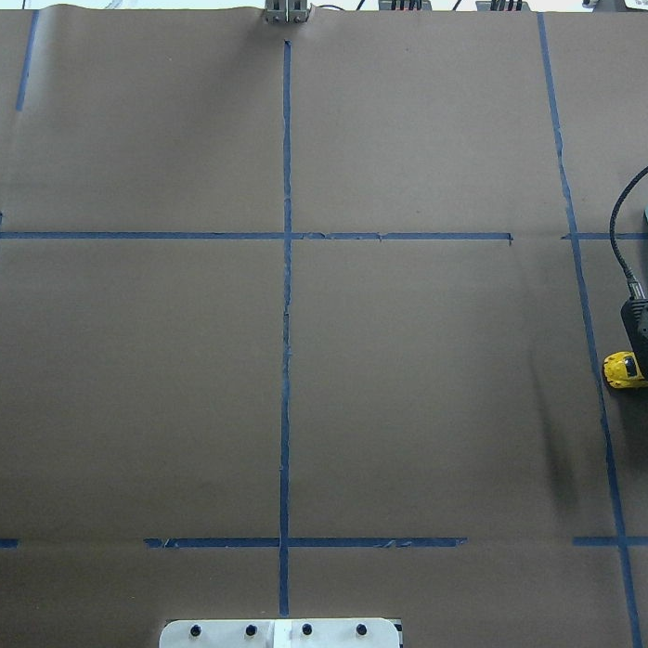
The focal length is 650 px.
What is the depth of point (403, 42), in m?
1.020
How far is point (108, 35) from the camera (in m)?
1.019
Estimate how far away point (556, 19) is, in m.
1.034
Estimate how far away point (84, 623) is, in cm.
72.5
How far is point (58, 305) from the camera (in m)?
0.858
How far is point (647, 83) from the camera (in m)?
0.989
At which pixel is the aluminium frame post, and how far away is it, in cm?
(286, 0), 99.3 cm
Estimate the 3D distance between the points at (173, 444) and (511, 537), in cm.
41.8
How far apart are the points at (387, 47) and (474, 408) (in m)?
0.580
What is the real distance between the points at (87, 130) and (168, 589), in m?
0.643
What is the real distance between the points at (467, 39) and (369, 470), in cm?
68.8
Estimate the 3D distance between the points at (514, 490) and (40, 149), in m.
0.796
